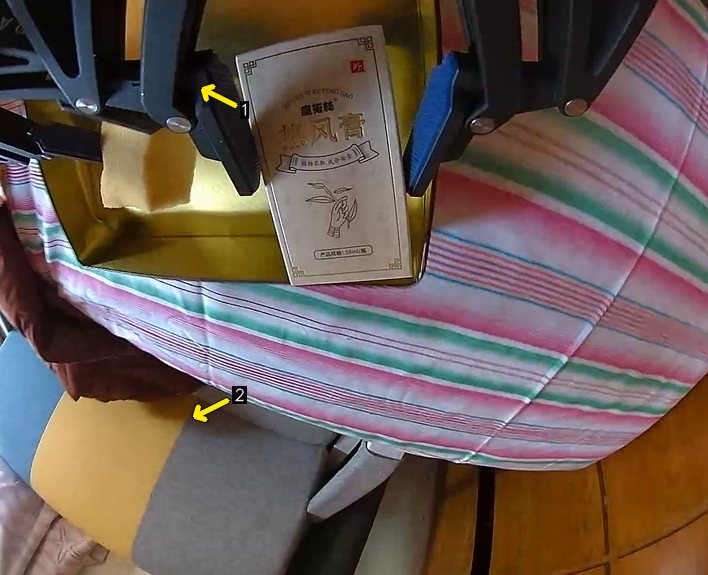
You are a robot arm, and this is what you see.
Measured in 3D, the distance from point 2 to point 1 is 906 millimetres.
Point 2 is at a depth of 769 millimetres.
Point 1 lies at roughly 63 millimetres from the camera.
